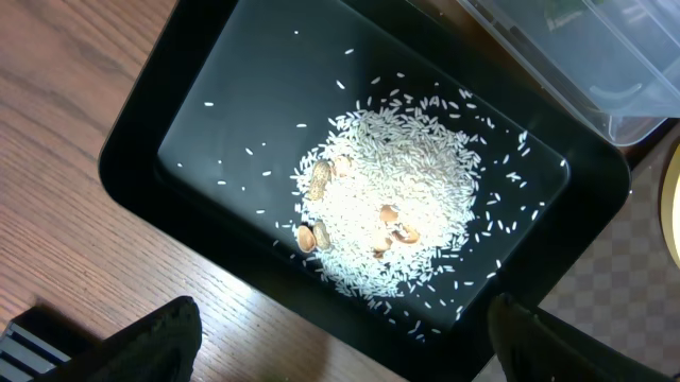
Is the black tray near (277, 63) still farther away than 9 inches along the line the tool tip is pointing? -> No.
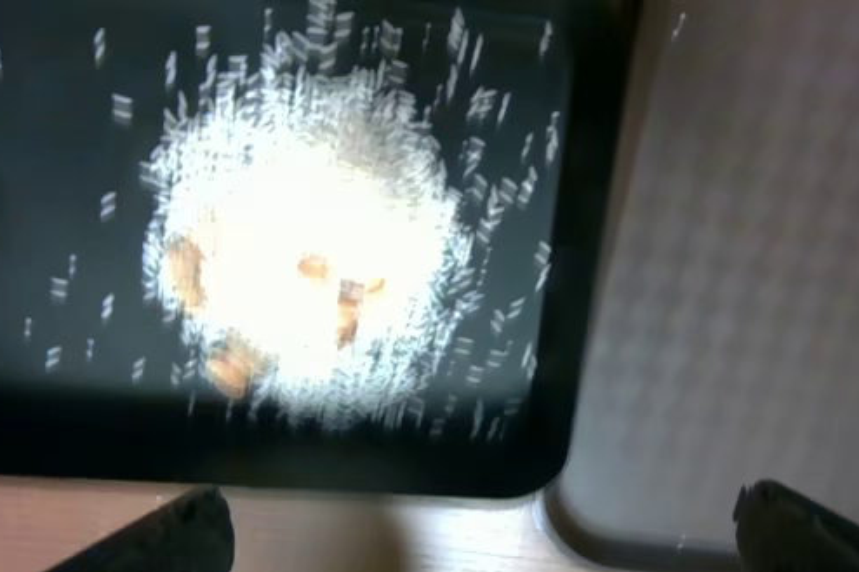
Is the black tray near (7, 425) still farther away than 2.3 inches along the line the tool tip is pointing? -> Yes.
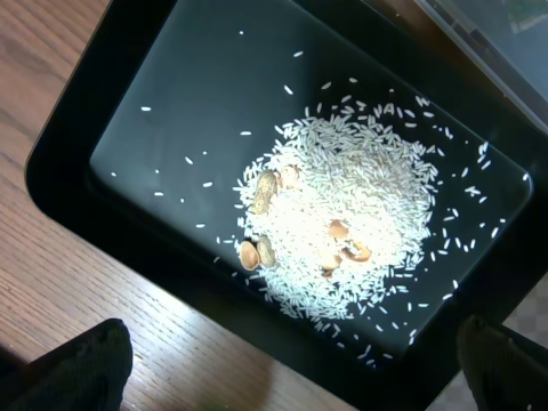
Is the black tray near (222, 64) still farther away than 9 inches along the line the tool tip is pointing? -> No.
